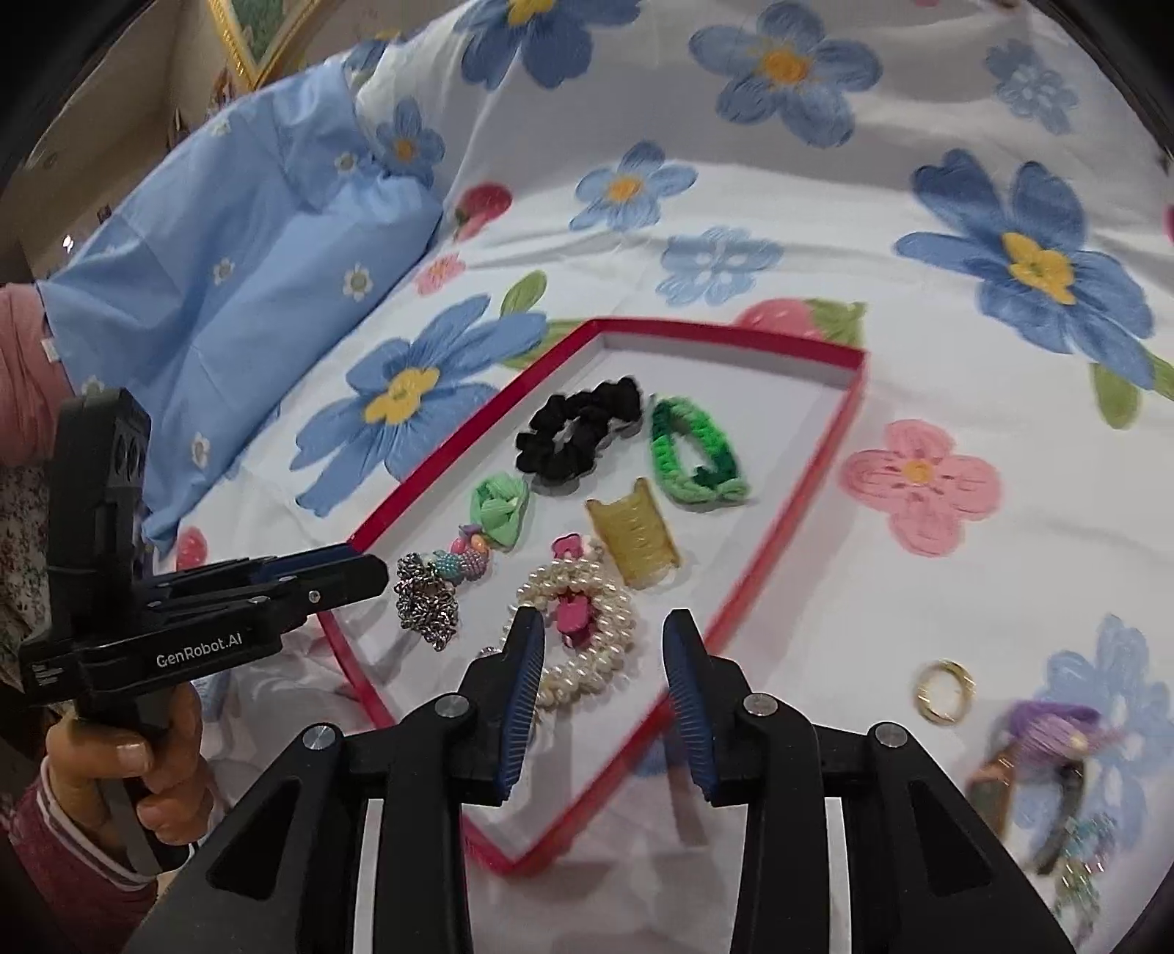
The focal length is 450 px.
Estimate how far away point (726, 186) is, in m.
0.351
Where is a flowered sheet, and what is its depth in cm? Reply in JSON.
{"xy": [772, 170], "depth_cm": 32.9}
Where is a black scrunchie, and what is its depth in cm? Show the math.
Pixel: (593, 412)
Endpoints: (531, 472), (626, 376)
Size in pixels = sqrt((626 - 531)^2 + (472 - 376)^2) = 135 px
Physical size ≈ 8.2 cm
Distance from the camera = focal length * physical size / size in pixels = 450 * 8.2 / 135 = 27.3 cm
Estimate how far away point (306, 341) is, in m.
0.488
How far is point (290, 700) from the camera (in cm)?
17.0
